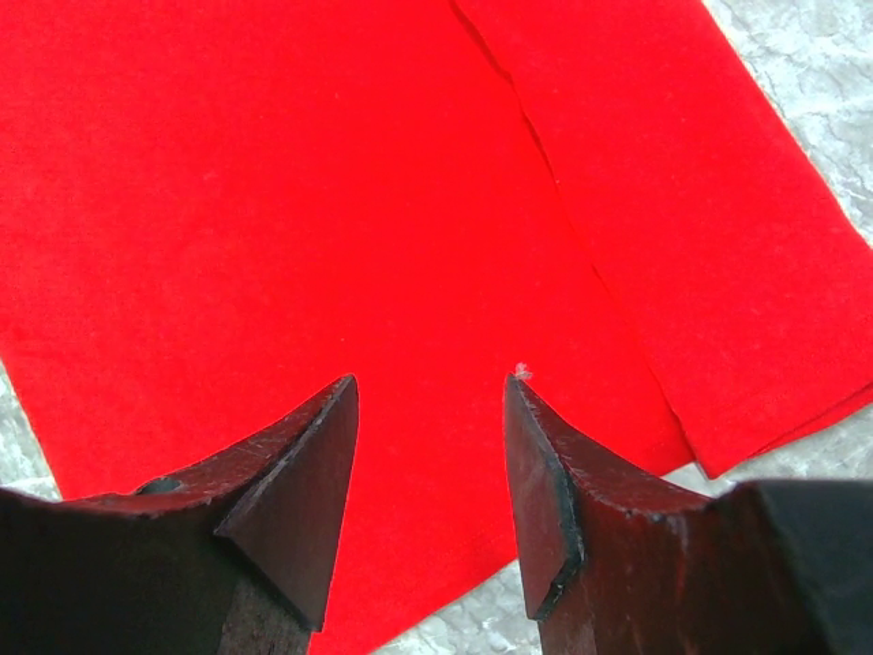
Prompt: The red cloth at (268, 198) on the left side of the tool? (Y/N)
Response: Y.

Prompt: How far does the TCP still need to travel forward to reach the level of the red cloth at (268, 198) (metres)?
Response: 0.130 meters.

